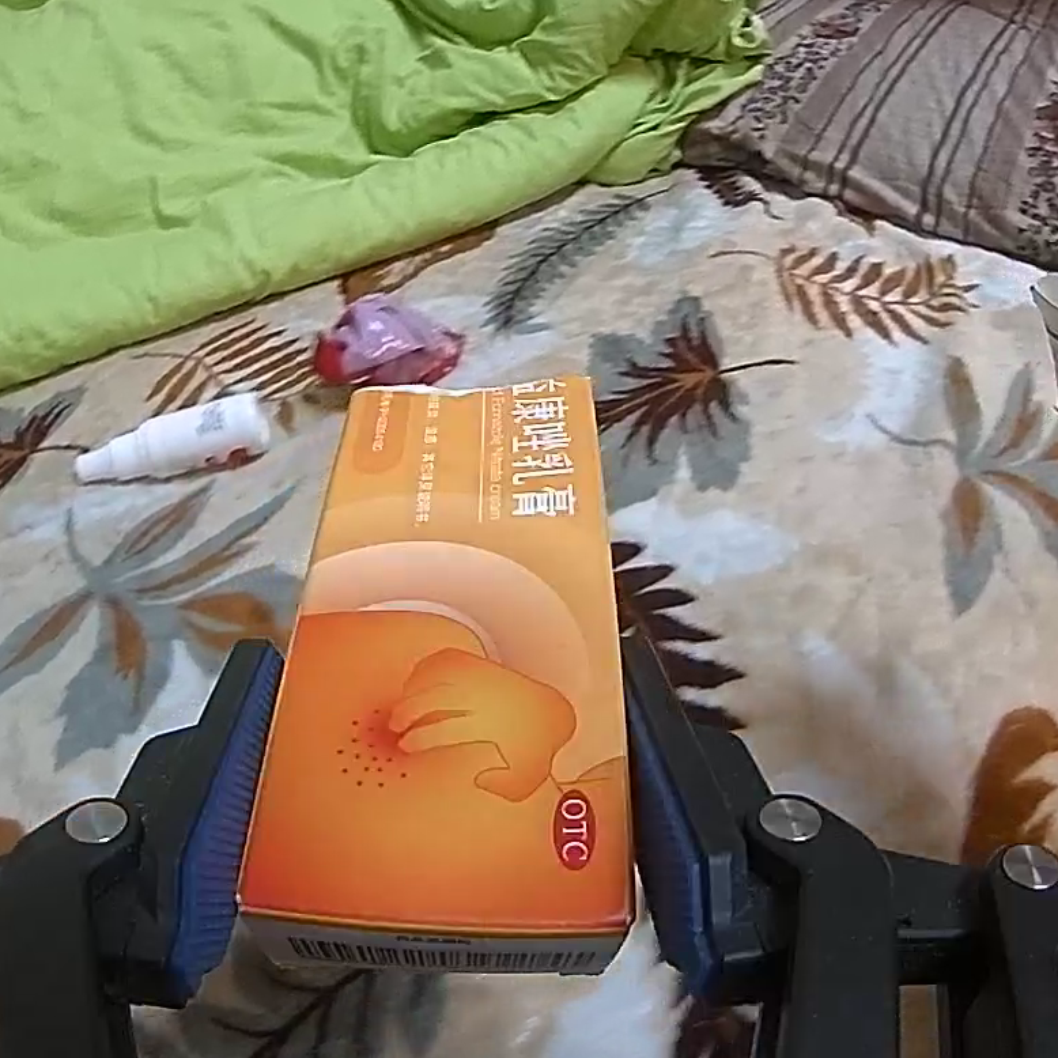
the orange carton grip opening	45 millimetres.
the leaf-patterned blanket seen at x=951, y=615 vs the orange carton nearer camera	The orange carton.
